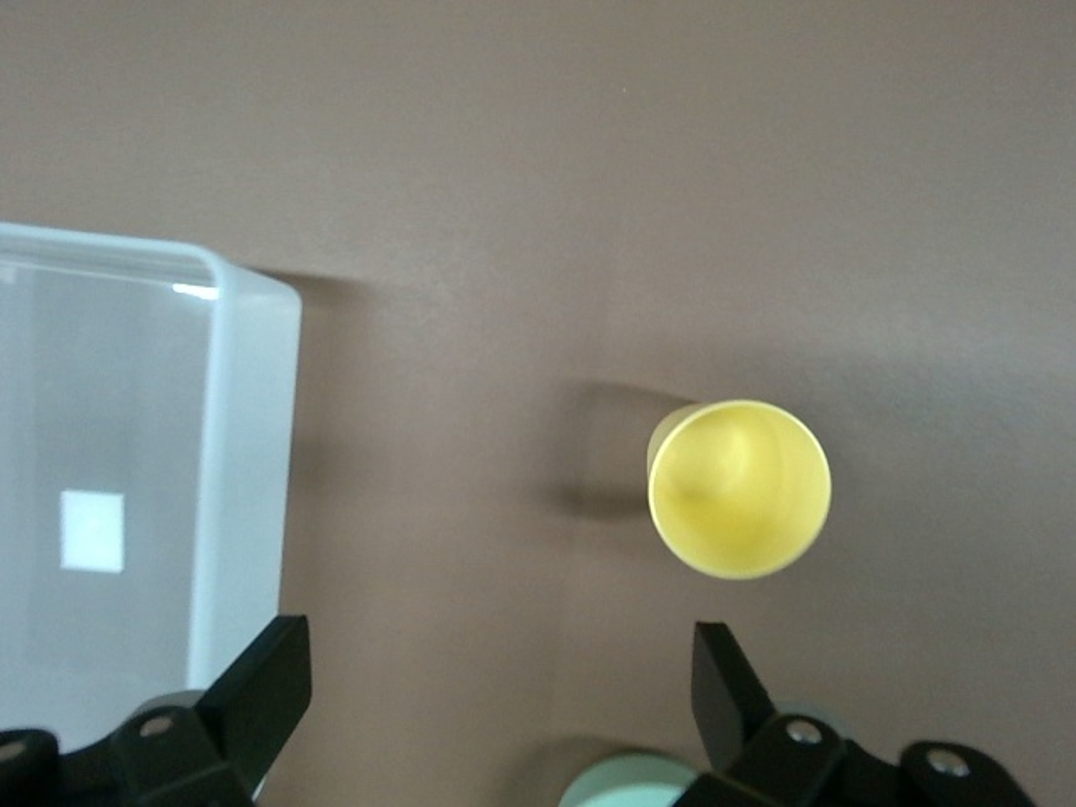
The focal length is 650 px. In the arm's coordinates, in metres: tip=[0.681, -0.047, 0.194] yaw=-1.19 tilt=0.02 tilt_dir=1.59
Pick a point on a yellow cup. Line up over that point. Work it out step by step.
Yellow cup: pixel (737, 471)
Spot straight below the gripper: (533, 494)
Error right in the image ≈ 0.112 m
Error up in the image ≈ 0.012 m
Image right, in the arm's axes = (cos(yaw), sin(yaw)) = (cos(-1.19), sin(-1.19)) = (0.372, -0.928)
Image up, in the arm's axes = (-sin(yaw), cos(yaw)) = (0.928, 0.372)
Move = error right × image right + error up × image up = 0.112 × (0.372, -0.928) + 0.012 × (0.928, 0.372) = (0.053, -0.099) m
Target = tip + move = (0.681, -0.047) + (0.053, -0.099) = (0.734, -0.146) m
Distance to move = √(0.053² + (-0.099)²) = 0.112 m
Lined up before moving (within 0.02 m)? 0.112 ≥ 0.02, so no
